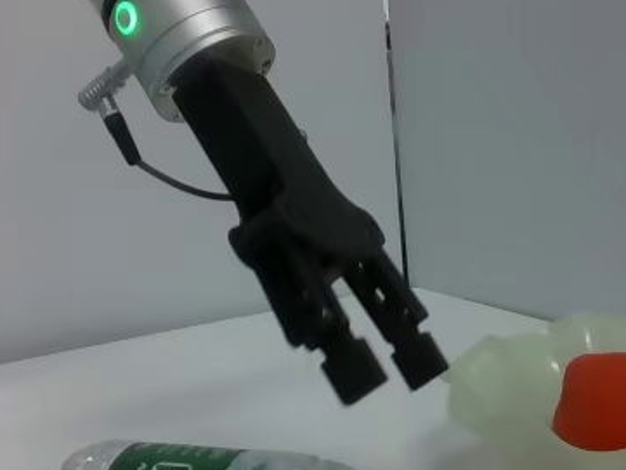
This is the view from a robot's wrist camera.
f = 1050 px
does point (80, 285) sit closer to the lens than point (573, 380) does
Write 1 for yes and 0 for no.
=> 0
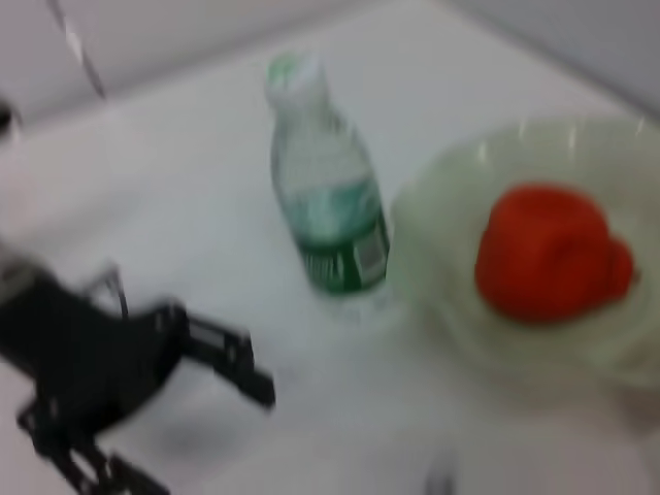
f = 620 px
does point (221, 297) sit closer to the lens than point (209, 166) does
Write 1 for yes and 0 for no.
=> 1
